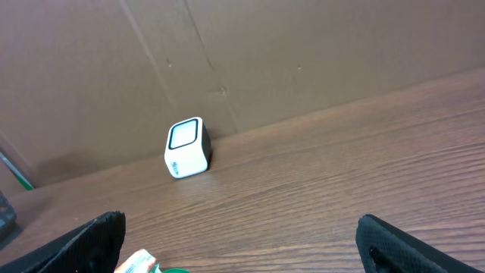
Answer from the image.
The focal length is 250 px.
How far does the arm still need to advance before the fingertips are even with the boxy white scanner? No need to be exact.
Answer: 0.39m
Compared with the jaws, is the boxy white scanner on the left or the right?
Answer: left
